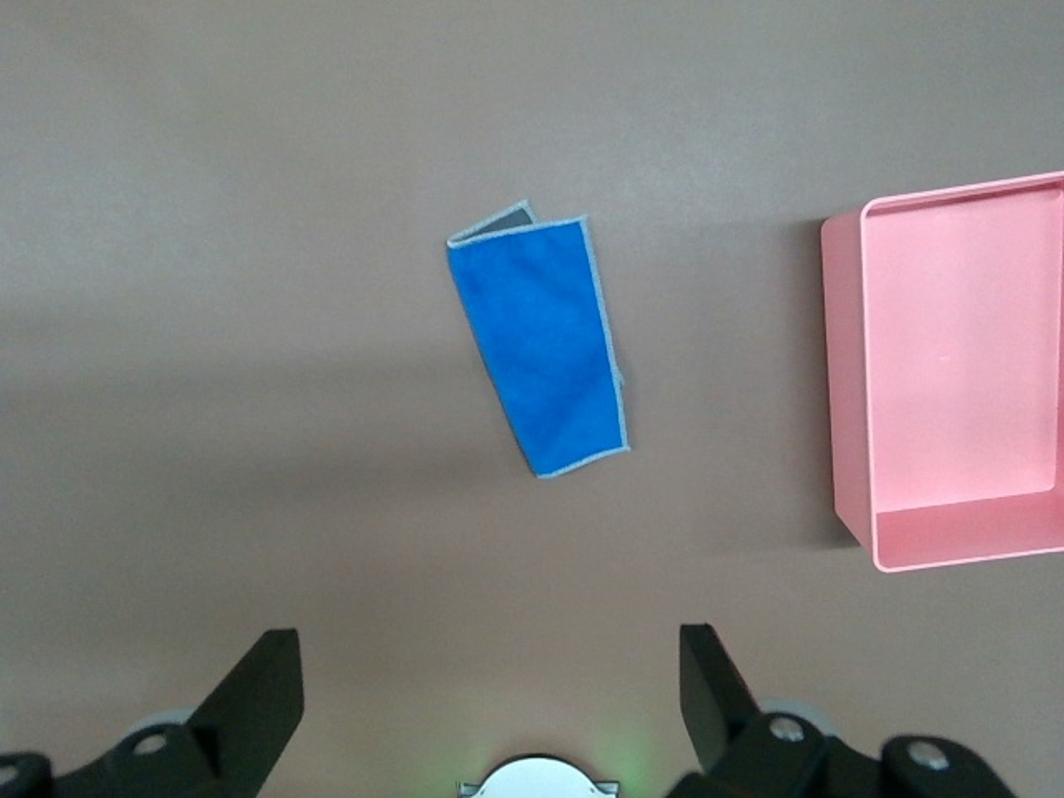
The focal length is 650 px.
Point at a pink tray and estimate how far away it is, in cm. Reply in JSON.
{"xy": [940, 278], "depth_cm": 60.0}
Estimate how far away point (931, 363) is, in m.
0.617
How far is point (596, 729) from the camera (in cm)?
72.1
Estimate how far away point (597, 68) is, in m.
0.574
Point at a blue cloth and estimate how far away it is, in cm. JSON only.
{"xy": [526, 275], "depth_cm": 61.2}
